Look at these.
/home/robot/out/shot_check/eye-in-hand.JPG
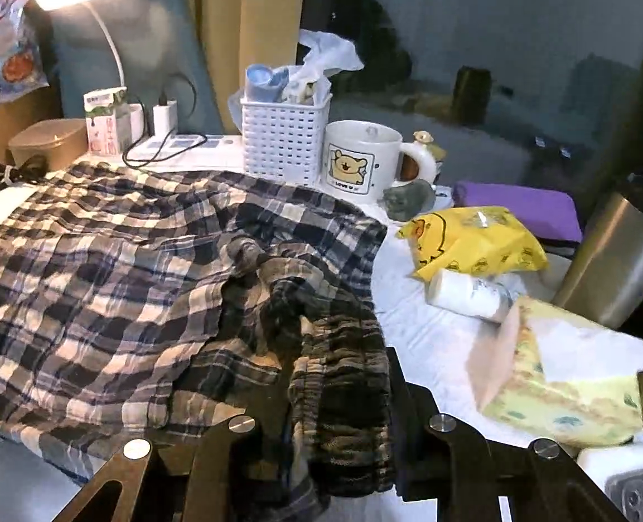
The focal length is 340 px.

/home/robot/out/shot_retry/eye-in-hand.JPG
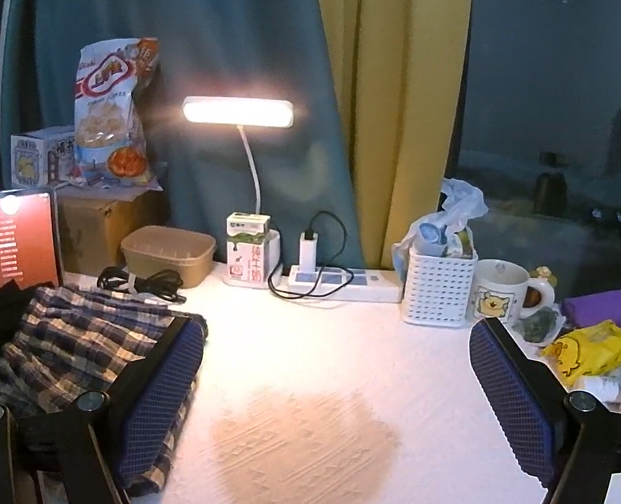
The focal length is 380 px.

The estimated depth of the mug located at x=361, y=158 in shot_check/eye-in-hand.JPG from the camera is 38 centimeters.
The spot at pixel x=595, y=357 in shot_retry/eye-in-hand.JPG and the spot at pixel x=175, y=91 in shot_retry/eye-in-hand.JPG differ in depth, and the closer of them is the spot at pixel x=595, y=357 in shot_retry/eye-in-hand.JPG.
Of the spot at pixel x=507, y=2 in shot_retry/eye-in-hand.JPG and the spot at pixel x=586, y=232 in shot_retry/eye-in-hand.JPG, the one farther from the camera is the spot at pixel x=586, y=232 in shot_retry/eye-in-hand.JPG.
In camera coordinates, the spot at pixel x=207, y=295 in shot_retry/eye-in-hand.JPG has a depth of 61 centimeters.
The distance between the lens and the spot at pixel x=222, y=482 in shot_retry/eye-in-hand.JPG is 30 centimeters.
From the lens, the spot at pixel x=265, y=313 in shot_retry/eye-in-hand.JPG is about 58 centimeters away.
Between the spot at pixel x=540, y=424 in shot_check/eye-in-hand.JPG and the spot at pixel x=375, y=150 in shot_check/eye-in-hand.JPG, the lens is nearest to the spot at pixel x=540, y=424 in shot_check/eye-in-hand.JPG.
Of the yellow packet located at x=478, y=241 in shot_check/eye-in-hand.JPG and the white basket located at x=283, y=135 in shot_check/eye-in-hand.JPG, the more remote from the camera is the white basket.
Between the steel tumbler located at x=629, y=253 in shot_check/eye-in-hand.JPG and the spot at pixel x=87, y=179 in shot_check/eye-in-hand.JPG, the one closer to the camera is the steel tumbler located at x=629, y=253 in shot_check/eye-in-hand.JPG.
